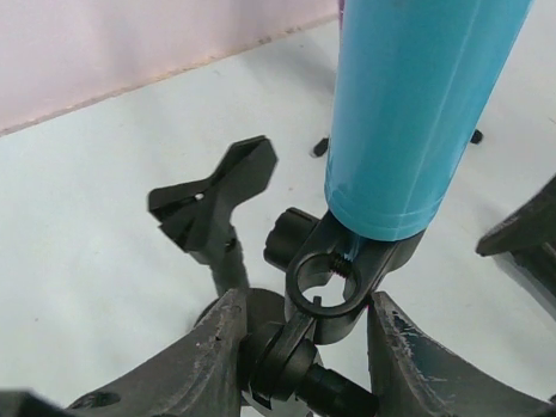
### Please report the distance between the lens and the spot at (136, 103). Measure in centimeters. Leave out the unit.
68.1

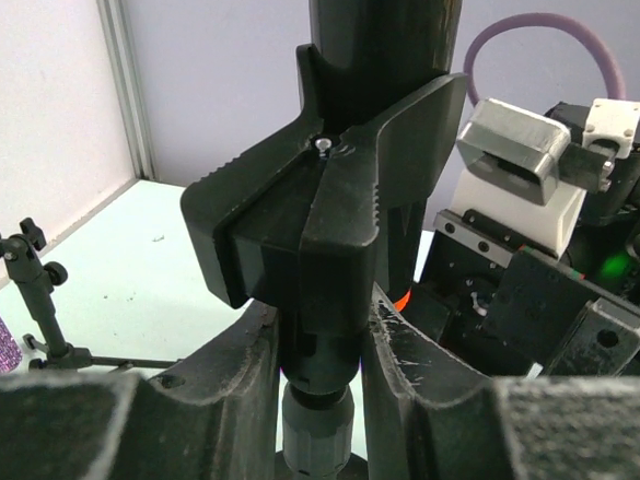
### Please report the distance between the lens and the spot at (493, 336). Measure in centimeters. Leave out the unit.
24.9

